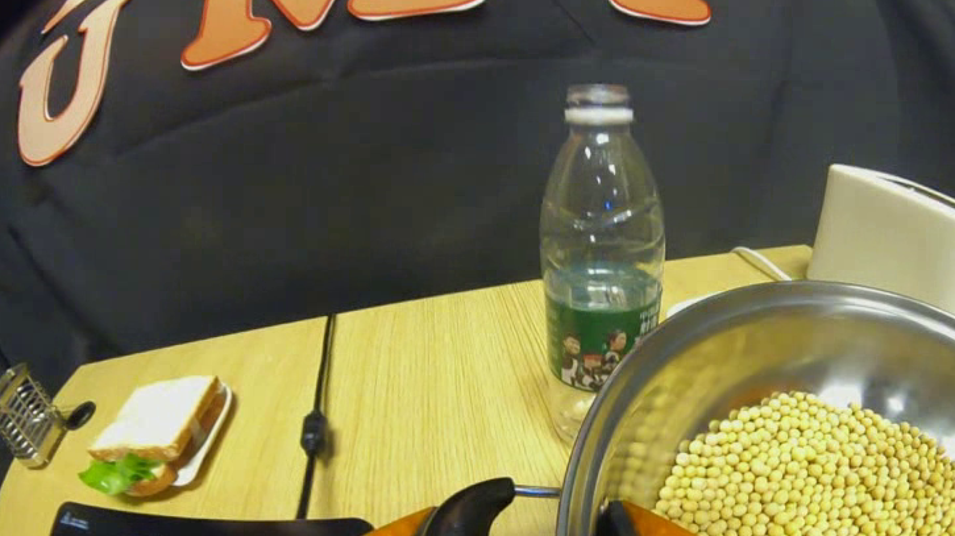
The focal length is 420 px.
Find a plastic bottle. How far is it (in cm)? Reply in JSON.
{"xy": [602, 212], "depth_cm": 16.5}
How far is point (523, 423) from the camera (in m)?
0.270
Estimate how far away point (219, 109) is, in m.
0.296
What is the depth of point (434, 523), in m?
0.113
